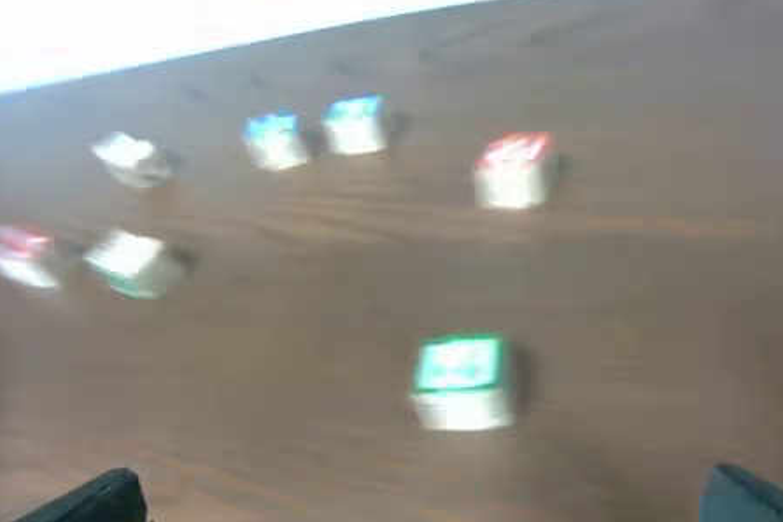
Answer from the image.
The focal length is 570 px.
If someone meant to list the green-faced cube at (132, 260) and the blue-faced cube at (272, 132) from left to right but mistakenly went right to left, which would they name first, the green-faced cube at (132, 260) or the blue-faced cube at (272, 132)?
A. the blue-faced cube
B. the green-faced cube
Answer: A
For an arm entering from the left edge of the camera's view, which of the blue-faced cube at (272, 132) or the wooden cube at (132, 158) is first in line?
A. the blue-faced cube
B. the wooden cube
Answer: B
Does the right side of the frame lie nearer to the wooden cube at (132, 158) than the left side does?
A. no
B. yes
Answer: A
